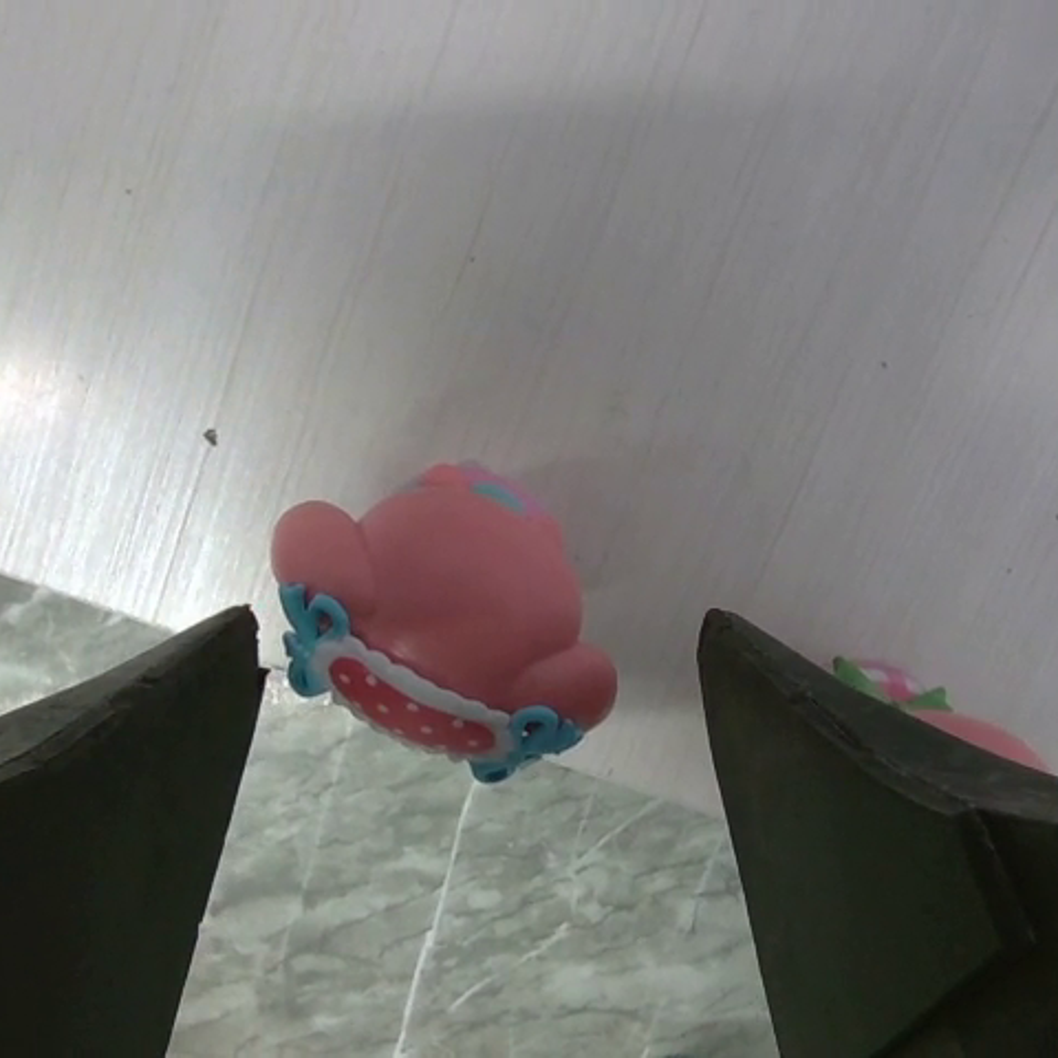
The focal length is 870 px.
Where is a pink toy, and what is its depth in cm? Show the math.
Position in the image: (430, 607)
Endpoints: (290, 672), (579, 592)
Apparent size = √((579 − 290)² + (672 − 592)²) = 300 px
True size ≈ 4.4 cm
Depth = focal length × true size / apparent size = 870 × 4.4 / 300 = 12.8 cm
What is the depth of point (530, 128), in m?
0.159
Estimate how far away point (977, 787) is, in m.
0.073
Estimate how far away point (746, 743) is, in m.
0.118
